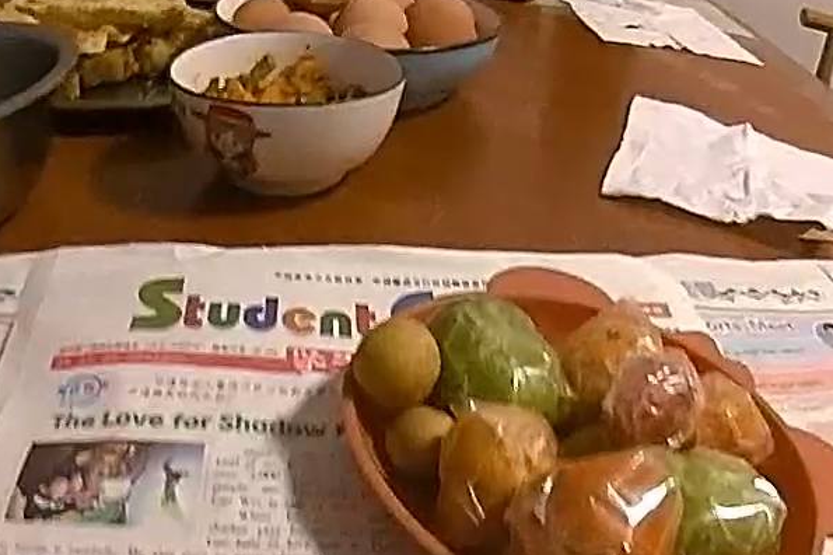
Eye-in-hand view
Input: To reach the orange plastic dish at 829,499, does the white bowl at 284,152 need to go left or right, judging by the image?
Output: right
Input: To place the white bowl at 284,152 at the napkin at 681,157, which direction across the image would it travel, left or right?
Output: right
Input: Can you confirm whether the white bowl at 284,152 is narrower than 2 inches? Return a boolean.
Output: false
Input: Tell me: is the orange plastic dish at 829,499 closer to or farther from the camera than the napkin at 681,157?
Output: closer
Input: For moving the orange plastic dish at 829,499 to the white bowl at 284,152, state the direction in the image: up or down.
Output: up
